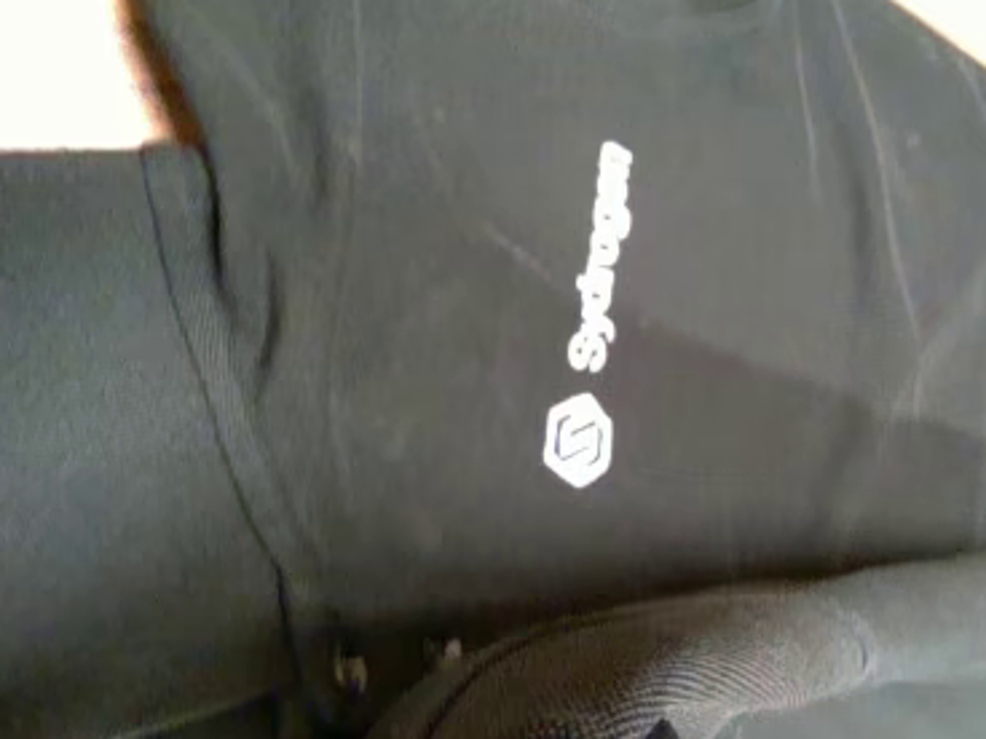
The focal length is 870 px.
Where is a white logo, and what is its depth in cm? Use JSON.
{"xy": [580, 424], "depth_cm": 24.6}
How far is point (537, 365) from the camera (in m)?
0.237
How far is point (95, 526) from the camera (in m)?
0.168
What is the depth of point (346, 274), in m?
0.206
